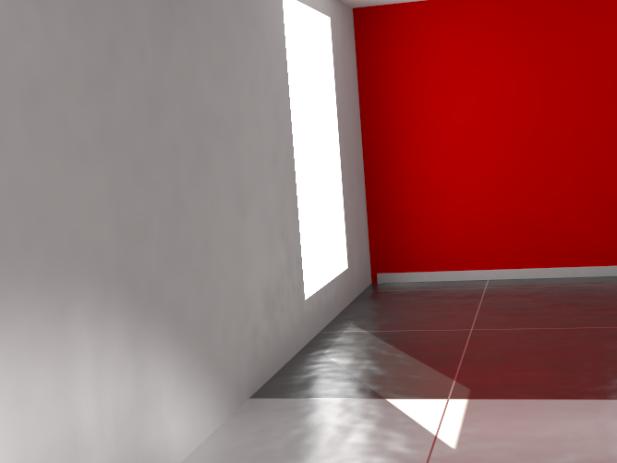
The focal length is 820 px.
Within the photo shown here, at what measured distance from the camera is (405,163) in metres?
7.60

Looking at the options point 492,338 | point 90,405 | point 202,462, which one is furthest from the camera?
point 492,338

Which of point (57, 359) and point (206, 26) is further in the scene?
point (206, 26)

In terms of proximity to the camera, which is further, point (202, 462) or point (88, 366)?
point (202, 462)

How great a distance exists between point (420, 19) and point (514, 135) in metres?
1.36

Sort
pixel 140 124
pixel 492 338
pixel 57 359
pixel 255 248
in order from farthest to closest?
pixel 492 338 > pixel 255 248 > pixel 140 124 > pixel 57 359

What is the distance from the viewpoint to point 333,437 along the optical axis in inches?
153

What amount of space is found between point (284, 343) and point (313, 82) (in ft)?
8.27

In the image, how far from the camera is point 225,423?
423 cm

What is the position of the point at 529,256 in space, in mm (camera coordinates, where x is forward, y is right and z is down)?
(7398, 2020, 228)

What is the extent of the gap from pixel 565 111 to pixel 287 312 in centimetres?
342

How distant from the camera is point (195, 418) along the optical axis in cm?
392

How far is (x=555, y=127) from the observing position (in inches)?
283

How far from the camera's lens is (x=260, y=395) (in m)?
4.65

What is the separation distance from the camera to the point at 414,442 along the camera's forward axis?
12.3ft

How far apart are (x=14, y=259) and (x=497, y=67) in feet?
18.1

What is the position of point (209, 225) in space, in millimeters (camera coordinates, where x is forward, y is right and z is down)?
(4158, -498, -30)

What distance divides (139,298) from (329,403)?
1401 millimetres

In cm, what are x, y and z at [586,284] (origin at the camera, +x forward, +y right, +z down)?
(695, 239, 45)

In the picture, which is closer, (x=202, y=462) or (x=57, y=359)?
(x=57, y=359)

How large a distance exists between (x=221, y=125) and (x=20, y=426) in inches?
82.8

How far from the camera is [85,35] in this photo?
3104mm

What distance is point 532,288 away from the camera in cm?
695
